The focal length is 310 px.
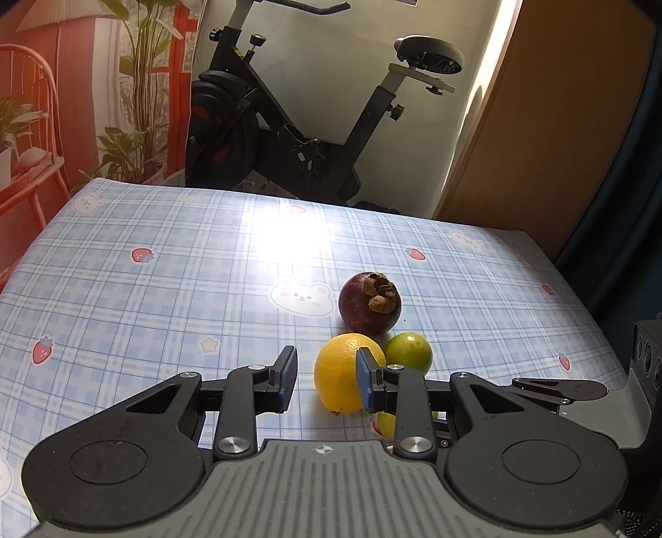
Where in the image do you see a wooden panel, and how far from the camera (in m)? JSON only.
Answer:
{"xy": [550, 124], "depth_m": 0.436}

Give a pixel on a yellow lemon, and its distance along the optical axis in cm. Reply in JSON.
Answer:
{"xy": [337, 375], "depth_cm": 21.2}

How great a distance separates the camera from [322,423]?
0.23 metres

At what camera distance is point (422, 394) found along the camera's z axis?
0.273ft

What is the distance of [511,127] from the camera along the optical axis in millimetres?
476

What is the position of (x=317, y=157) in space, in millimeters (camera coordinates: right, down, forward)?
(-22, -334, 793)

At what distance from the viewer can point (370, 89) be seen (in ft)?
3.49

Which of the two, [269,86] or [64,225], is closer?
[64,225]

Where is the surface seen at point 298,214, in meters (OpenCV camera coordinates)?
(-0.038, -0.093, 0.432)

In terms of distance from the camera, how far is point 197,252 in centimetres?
33.3

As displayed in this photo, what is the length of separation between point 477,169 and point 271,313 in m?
0.52

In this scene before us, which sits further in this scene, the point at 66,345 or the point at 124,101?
the point at 124,101

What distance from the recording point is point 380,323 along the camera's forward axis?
270 millimetres

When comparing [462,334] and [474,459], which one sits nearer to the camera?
[474,459]

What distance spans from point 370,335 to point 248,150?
3.196 feet

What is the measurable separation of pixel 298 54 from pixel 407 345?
1.26 m

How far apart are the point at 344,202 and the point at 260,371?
1032 mm

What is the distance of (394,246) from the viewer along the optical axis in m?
0.42

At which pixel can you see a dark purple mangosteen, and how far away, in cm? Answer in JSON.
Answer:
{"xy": [369, 303], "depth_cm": 26.3}

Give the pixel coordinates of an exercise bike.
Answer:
(290, 124)

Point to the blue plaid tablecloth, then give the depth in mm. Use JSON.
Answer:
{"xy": [166, 298], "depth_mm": 277}

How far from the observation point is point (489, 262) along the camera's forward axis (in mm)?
453
